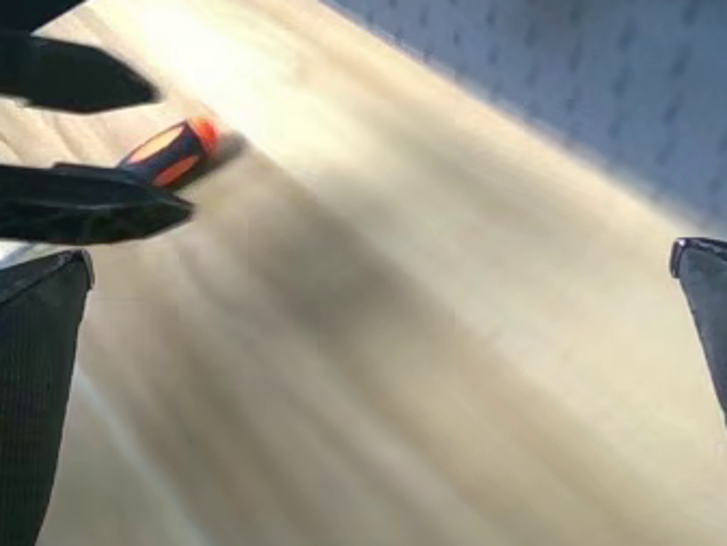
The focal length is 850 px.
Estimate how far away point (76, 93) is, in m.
0.317
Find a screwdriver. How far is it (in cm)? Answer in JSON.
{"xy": [171, 145], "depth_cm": 44.0}
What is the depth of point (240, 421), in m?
0.347
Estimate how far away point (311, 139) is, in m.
0.444
